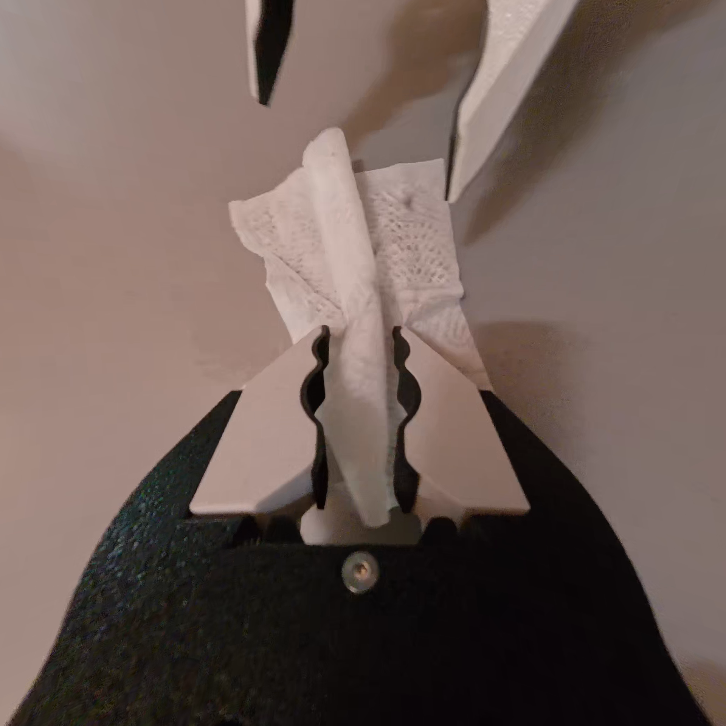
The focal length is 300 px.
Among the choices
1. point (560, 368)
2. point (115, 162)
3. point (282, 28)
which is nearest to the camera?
point (282, 28)

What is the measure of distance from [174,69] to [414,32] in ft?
0.501

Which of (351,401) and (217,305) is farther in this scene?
(217,305)

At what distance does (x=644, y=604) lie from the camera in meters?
0.050

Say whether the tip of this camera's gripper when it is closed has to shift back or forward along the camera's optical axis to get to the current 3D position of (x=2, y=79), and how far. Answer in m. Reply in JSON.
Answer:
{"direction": "forward", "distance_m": 0.061}

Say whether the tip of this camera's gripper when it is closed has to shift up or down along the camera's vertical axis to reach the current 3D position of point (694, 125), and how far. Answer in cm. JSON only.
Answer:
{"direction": "up", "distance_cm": 10.3}

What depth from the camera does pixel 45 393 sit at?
0.579 feet

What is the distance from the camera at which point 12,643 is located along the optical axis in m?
0.158

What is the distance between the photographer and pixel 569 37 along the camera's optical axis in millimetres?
166

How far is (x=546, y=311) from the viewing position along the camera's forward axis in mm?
148

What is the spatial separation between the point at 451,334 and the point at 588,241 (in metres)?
0.081

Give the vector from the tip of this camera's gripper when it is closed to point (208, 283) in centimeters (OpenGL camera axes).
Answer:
(-8.8, 3.1, -2.1)

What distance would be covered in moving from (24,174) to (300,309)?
216 millimetres

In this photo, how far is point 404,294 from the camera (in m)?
0.156

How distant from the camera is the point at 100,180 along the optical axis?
0.631 ft

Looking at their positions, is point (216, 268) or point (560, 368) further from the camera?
point (216, 268)

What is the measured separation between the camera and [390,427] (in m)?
0.147

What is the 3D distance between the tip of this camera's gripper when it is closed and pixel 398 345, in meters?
0.031

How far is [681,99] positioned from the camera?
154mm

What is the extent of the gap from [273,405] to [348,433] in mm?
63

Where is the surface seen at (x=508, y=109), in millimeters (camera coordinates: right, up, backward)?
(43, 74, -90)

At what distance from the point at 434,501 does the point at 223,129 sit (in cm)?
23.3

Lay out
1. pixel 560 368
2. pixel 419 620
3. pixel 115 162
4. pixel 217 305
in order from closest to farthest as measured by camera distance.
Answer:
1. pixel 419 620
2. pixel 560 368
3. pixel 217 305
4. pixel 115 162

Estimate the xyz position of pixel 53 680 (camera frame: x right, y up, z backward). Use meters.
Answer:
(-0.043, -0.044, -0.042)

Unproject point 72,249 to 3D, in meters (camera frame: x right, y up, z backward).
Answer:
(-0.179, 0.070, -0.188)

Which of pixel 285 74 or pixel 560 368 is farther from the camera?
pixel 285 74

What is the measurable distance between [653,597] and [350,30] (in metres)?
0.330
